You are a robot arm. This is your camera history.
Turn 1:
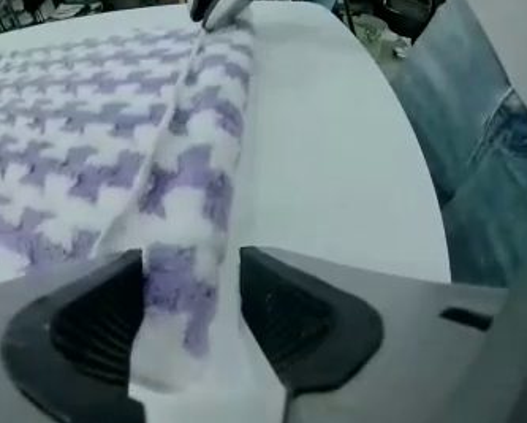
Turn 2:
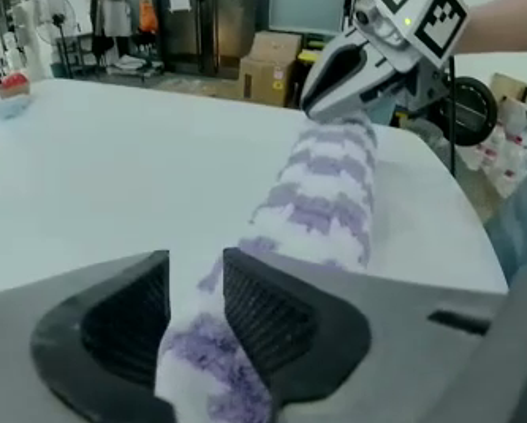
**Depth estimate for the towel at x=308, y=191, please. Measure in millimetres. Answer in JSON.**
{"value_mm": 185}

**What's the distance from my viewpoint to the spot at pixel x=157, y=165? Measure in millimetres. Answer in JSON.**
{"value_mm": 289}

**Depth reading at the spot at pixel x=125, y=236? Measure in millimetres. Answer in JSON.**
{"value_mm": 206}

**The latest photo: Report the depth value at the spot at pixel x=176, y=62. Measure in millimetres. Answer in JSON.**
{"value_mm": 3230}

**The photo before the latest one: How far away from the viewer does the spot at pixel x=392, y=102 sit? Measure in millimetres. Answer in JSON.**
{"value_mm": 202}

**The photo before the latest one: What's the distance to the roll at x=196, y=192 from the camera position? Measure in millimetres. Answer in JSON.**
{"value_mm": 118}

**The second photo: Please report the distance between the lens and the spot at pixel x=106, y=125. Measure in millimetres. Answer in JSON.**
{"value_mm": 347}

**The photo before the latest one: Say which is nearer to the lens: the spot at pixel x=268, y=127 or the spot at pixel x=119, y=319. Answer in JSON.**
{"value": "spot at pixel x=119, y=319"}

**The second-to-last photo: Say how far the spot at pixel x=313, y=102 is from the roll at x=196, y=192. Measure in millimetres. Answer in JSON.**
{"value_mm": 135}

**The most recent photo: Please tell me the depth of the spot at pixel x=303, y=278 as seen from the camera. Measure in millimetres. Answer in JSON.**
{"value_mm": 91}

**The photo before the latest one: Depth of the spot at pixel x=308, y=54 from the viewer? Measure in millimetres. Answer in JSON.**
{"value_mm": 233}

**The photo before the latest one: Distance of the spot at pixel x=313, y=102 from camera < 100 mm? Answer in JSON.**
{"value": false}

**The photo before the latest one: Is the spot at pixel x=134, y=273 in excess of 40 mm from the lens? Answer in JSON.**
{"value": true}

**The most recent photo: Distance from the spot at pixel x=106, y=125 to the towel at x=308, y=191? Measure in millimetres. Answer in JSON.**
{"value_mm": 372}

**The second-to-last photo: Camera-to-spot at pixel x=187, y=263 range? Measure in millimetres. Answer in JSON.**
{"value_mm": 103}

